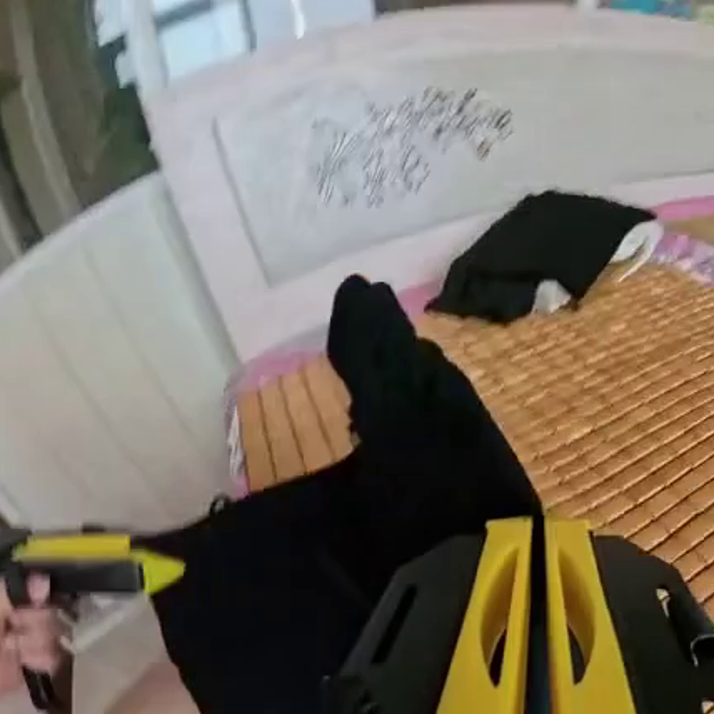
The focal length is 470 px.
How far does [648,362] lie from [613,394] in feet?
0.306

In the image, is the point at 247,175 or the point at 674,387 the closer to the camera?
the point at 674,387

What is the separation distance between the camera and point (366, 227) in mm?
993

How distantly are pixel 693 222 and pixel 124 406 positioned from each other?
147.5 cm

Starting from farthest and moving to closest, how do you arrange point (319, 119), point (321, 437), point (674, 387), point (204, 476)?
point (204, 476), point (319, 119), point (321, 437), point (674, 387)

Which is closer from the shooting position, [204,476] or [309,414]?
[309,414]

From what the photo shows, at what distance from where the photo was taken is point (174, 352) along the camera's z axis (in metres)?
1.129

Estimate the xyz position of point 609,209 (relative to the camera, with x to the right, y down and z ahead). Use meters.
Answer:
(0.453, -0.316, 0.826)

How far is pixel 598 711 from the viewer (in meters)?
0.048

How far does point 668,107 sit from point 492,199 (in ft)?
1.790

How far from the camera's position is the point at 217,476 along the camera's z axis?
1265mm

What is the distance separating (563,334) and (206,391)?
0.849 m

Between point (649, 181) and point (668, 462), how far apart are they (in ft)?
3.138

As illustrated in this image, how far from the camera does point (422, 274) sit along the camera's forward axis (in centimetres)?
104.8

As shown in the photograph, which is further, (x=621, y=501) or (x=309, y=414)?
(x=309, y=414)

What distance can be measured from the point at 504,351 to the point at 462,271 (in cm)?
26.4

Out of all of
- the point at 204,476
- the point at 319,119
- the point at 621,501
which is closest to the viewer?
the point at 621,501

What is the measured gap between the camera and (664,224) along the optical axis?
1.029m

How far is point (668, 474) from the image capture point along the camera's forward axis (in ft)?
1.259

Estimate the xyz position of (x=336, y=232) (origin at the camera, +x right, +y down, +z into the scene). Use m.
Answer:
(-0.050, -0.250, 0.988)

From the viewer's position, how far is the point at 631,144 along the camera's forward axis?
1.004m

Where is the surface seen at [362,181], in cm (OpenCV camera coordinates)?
(-0.6, -34.9, 95.7)

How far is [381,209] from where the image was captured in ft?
3.224
